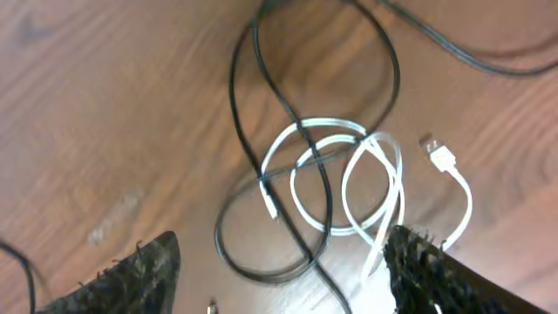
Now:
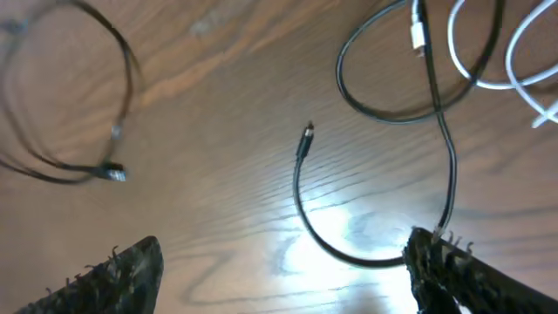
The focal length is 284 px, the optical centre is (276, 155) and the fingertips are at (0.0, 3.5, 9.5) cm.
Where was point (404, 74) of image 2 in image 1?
[274, 237]
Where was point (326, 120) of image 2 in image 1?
[225, 295]
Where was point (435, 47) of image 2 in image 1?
[288, 209]
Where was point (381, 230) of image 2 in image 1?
out of view
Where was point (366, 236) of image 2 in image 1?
out of view
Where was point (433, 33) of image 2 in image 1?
[283, 200]
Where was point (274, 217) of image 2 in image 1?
out of view
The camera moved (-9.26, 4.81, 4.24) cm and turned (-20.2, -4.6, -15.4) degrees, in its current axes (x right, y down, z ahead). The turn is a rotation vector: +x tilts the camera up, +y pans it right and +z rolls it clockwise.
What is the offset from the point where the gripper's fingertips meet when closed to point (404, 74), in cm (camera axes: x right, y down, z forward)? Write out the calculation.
Match in image 1: (274, 237)
Lens distortion: small
Without the rotation = (274, 237) rotated by (20.2, 4.6, 15.4) degrees = (289, 135)
Parallax in x = 289 − 404 = -115 px
Pixels from centre = 289 − 276 = 13 px
Depth = (focal length × move right − pixels from centre × move ahead) / parallax = (284 × (-9.26) − 13 × 4.24) / (-115) = (-2629.84 − 55.12) / (-115) = -2684.96 / (-115) = 23.3 cm
Right of the camera = (x − centre x) × depth / focal length = (404 − 276) × 23.3 / 284 = 10.5 cm
Down from the camera = (y − centre y) × depth / focal length = (74 − 155) × 23.3 / 284 = -6.6 cm
Offset = (right, down, depth) − fingertips = (10.5, -6.6, 23.3) − (0.0, 3.5, 9.5) = (10.5, -10.1, 13.8) cm
Would the fingertips close on that exact spot? no
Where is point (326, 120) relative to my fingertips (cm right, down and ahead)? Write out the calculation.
Match in image 1: (225, 295)
Lens distortion: small
Without the rotation = (225, 295) rotated by (20.2, 4.6, 15.4) degrees = (233, 172)
Parallax in x = 233 − 326 = -93 px
Pixels from centre = 233 − 276 = -43 px
Depth = (focal length × move right − pixels from centre × move ahead) / parallax = (284 × (-9.26) − (-43) × 4.24) / (-93) = (-2629.84 − (-182.32)) / (-93) = -2447.52 / (-93) = 26.3 cm
Right of the camera = (x − centre x) × depth / focal length = (326 − 276) × 26.3 / 284 = 4.6 cm
Down from the camera = (y − centre y) × depth / focal length = (120 − 155) × 26.3 / 284 = -3.2 cm
Offset = (right, down, depth) − fingertips = (4.6, -3.2, 26.3) − (0.0, 3.5, 9.5) = (4.6, -6.7, 16.8) cm
Would the fingertips close on that exact spot? no
